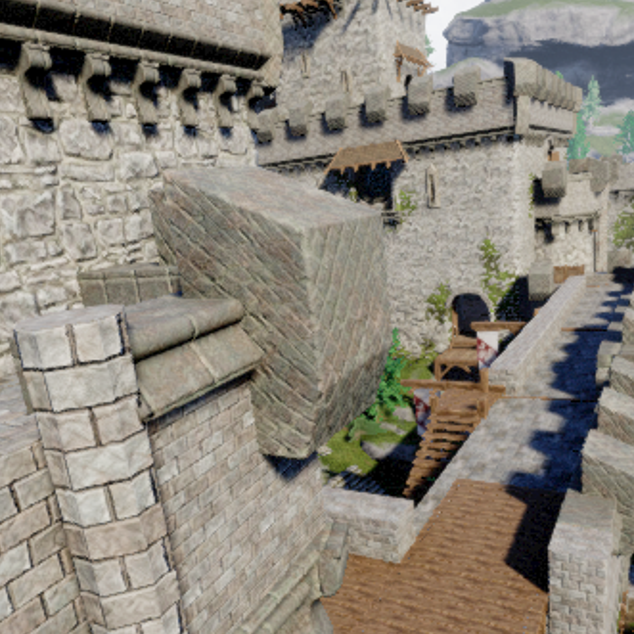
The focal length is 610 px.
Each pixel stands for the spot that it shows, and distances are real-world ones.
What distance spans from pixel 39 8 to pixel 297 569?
7.39m

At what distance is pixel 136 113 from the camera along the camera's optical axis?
986 centimetres

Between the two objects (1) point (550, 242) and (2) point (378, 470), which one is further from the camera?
(1) point (550, 242)

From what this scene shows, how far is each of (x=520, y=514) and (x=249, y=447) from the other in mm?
11280

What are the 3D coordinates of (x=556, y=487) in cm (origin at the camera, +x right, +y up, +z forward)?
(606, -437, 1526)

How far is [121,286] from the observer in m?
8.40

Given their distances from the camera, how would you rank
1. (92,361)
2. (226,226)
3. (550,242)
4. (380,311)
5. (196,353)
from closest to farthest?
(92,361) < (196,353) < (226,226) < (380,311) < (550,242)

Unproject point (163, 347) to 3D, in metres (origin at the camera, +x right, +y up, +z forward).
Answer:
(-1.00, -0.22, 3.98)

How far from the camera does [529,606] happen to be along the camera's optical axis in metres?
10.9

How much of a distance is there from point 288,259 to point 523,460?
14.6m

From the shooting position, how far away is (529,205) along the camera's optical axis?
1679 inches

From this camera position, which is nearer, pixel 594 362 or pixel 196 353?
pixel 196 353

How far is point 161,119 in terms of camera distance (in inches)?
408

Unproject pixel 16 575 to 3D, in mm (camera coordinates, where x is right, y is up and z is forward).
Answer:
(-1792, -1546, 3471)

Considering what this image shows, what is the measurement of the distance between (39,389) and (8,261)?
5.17 metres

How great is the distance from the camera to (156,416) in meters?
3.77

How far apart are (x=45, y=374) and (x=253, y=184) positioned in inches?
97.7

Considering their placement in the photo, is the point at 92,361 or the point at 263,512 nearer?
the point at 92,361

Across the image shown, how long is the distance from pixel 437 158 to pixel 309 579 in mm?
39405

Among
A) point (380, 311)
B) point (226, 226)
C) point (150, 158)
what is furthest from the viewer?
point (150, 158)

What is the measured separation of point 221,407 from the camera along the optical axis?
452cm

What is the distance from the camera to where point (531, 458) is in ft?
55.8

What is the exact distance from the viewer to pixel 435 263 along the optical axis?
143 ft
